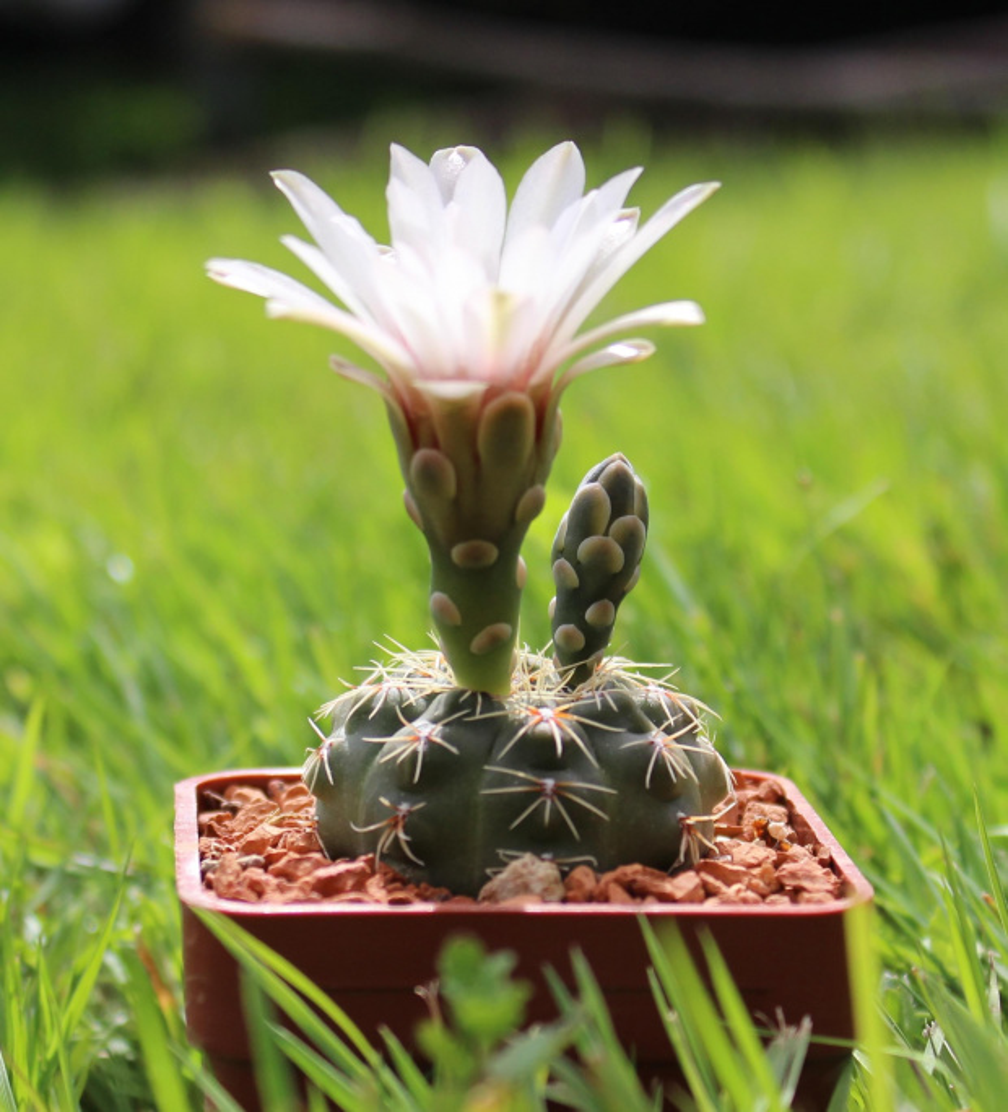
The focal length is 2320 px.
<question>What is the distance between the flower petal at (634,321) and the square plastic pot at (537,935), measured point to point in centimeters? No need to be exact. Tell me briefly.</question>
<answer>Somewhere around 6 centimetres.</answer>
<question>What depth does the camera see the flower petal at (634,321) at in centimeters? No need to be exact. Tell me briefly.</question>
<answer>Looks like 21 centimetres.</answer>
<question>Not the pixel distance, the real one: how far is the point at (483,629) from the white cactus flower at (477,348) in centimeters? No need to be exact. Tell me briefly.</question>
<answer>Best guess: 3 centimetres.</answer>
